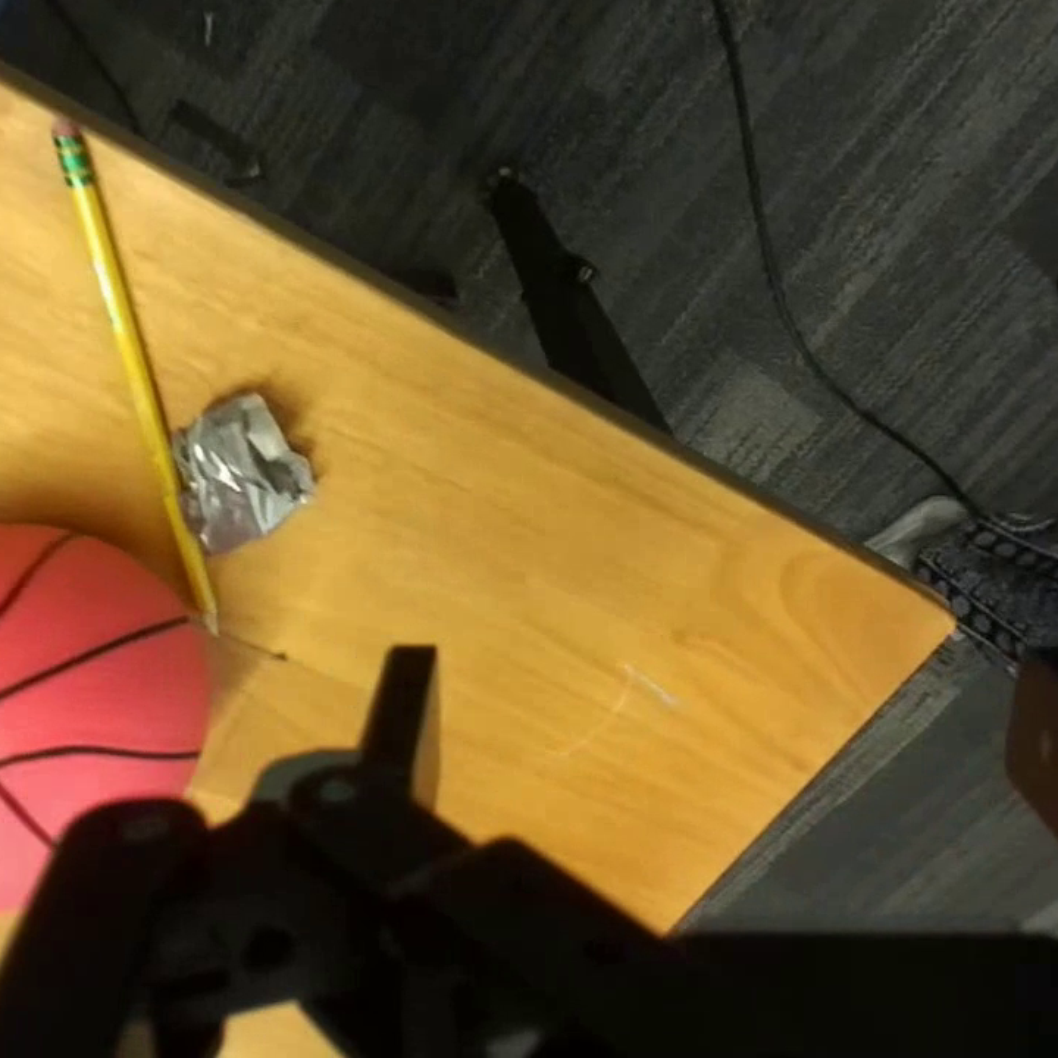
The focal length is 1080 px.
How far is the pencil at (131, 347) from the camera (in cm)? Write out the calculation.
True span ≈ 17.7 cm
Endpoints: (64, 123), (218, 632)
Span in the image = sqrt((218 - 64)^2 + (632 - 123)^2) = 532 px
Distance = focal length * true span / span in the image = 1080 * 17.7 / 532 = 35.9 cm
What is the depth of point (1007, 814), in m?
1.931
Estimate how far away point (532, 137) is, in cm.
130.7
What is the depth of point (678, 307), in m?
1.442
